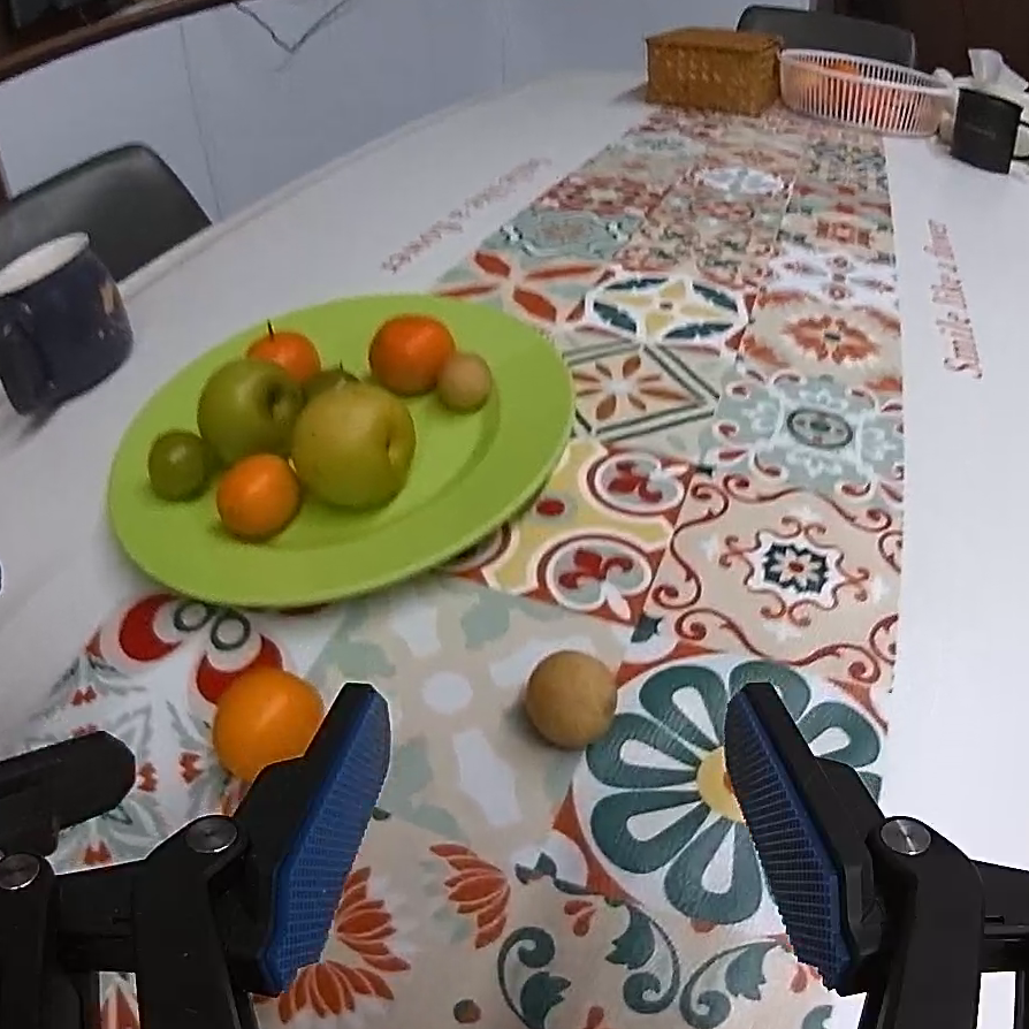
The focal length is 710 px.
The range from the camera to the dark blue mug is 34.5 centimeters.
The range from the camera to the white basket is 75.3 centimeters.
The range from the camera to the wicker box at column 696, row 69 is 78.0 centimeters.
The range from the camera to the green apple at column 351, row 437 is 25.5 centimeters.
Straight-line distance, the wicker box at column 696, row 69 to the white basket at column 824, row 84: 16.8 centimeters.
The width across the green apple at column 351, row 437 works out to 4.8 centimeters.
